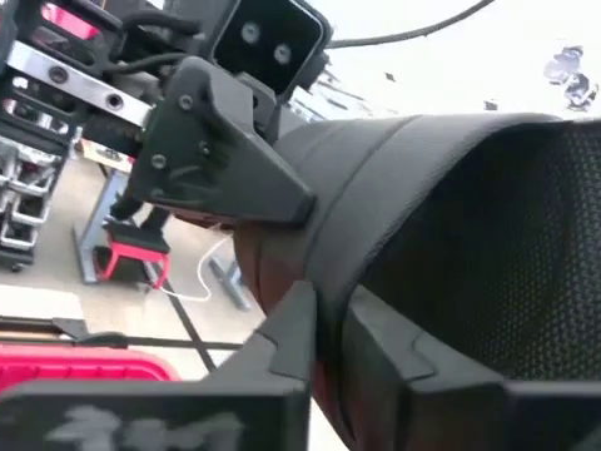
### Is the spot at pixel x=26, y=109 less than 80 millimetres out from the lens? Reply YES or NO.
NO.

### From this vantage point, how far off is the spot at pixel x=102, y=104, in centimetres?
14.7 centimetres or so.

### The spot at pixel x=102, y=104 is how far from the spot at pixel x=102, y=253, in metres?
Estimated: 2.610 metres.

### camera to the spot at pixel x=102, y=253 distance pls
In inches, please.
I'd say 97.2 inches.

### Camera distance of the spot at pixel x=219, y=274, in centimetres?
331.3 centimetres or so.

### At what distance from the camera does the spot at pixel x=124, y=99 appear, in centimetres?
Approximately 15.4 centimetres.

